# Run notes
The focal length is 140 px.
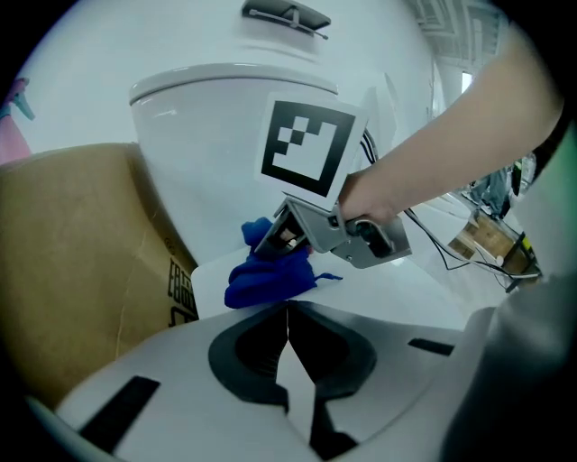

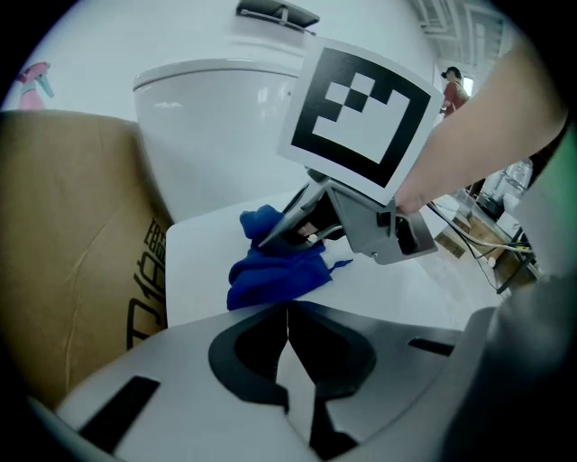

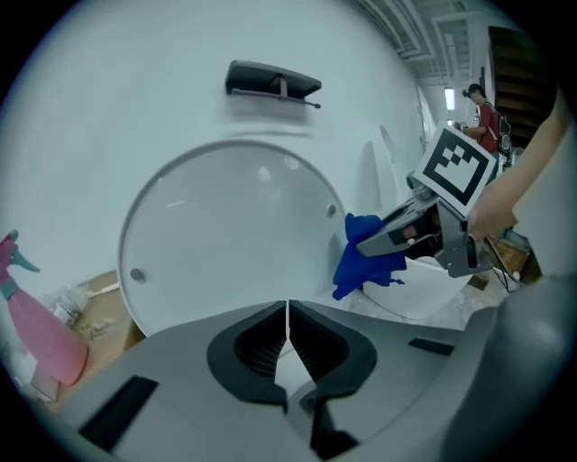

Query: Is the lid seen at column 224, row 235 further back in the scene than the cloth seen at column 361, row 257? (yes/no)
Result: No.
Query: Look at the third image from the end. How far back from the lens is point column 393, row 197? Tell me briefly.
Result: It's roughly 4.4 in from the lens.
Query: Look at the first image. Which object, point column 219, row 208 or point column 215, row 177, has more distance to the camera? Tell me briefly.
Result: Point column 219, row 208 sits farther back.
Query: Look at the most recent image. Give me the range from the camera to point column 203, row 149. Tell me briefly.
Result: 4.7 in from the camera.
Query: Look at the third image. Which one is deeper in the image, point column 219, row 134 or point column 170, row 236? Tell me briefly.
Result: It's point column 219, row 134.
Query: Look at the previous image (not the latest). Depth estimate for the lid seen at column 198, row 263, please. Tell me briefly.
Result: About 6.9 in.
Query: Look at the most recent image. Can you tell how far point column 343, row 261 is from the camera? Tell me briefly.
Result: 7.9 in.
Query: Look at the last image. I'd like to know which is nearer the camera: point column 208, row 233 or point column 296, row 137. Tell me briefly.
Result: Should be point column 208, row 233.
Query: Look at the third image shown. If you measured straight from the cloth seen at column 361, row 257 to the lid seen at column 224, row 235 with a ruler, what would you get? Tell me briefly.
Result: Around 7.4 in.
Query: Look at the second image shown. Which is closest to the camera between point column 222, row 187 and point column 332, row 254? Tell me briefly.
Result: Point column 332, row 254, it seems.
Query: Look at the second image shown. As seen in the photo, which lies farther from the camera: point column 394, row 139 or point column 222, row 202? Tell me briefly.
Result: Point column 222, row 202 is the farther one.
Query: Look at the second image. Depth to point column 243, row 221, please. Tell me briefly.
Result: Maybe 6.3 in.
